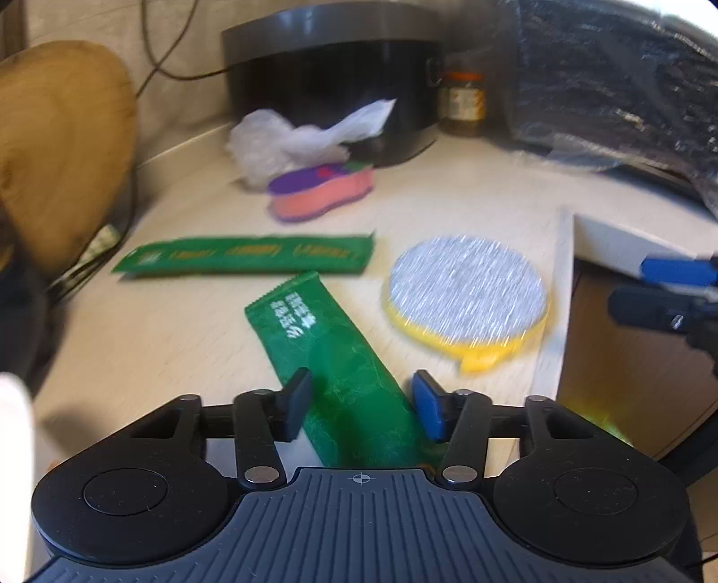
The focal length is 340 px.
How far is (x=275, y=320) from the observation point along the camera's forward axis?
19.7cm

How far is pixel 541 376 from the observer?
0.531ft

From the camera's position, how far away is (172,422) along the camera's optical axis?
8.0 cm

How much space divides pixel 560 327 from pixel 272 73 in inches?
16.72

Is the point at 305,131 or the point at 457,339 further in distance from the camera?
the point at 305,131

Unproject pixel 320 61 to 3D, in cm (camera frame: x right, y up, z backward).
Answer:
(-4.7, 27.8, -32.0)

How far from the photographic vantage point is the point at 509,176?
0.375 meters

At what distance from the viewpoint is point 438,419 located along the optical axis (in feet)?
0.332

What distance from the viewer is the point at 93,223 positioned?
0.987ft

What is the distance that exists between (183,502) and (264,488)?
0.017 m

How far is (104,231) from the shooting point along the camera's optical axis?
0.313 m

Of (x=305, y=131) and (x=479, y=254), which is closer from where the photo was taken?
(x=479, y=254)

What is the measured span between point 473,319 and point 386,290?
0.068m

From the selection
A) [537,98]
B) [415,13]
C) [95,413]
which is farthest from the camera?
[537,98]

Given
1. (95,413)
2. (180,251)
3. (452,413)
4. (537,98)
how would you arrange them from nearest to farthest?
(452,413), (95,413), (180,251), (537,98)

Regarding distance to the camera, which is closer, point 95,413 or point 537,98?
point 95,413

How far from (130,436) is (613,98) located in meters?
0.541

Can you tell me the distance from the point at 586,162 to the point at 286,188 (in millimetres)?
403

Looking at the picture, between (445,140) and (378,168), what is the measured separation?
0.180 m

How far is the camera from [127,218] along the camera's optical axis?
14.14 inches

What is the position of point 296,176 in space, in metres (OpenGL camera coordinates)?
(-0.067, 0.128, -0.331)

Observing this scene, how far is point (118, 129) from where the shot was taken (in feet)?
0.966

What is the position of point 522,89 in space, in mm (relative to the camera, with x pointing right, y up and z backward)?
(227, 292, -364)
